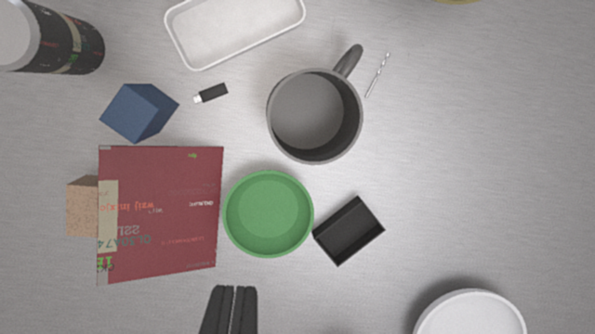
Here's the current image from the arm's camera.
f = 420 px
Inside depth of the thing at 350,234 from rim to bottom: 2 cm
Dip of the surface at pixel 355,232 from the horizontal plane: 1 degree
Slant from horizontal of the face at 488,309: 26 degrees
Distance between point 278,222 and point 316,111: 13 cm
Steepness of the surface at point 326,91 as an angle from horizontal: 0 degrees
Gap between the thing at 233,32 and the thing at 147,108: 4 cm
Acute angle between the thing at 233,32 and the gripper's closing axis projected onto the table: 28 degrees
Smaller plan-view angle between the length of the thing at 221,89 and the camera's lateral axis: 21 degrees
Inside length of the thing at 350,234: 6 cm
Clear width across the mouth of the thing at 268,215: 9 cm
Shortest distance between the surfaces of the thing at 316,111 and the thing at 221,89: 4 cm
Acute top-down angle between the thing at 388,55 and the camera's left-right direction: 63 degrees
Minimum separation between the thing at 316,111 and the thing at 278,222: 2 cm
